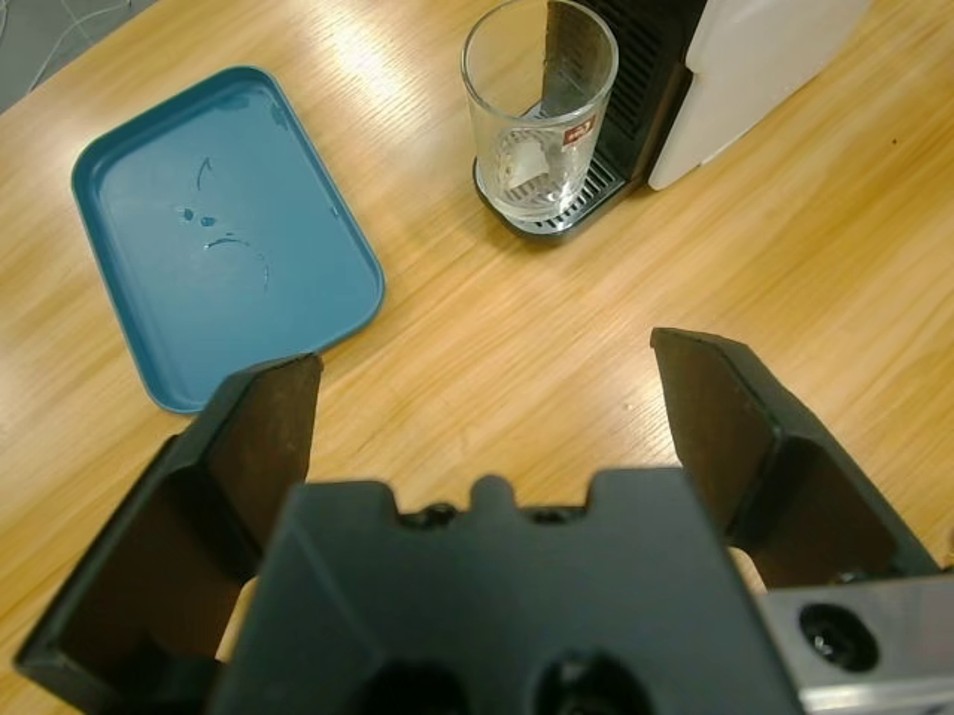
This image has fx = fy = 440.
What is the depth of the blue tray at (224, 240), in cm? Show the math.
Real size ≈ 17.1 cm
Edge pixels: (108, 296), (330, 180)
Size in pixels = √((330 - 108)² + (296 - 180)²) = 250 px
Depth = focal length · real size / size in pixels = 440 · 17.1 / 250 = 30.1 cm
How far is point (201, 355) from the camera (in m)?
0.297
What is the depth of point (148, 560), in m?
0.065
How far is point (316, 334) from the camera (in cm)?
29.6
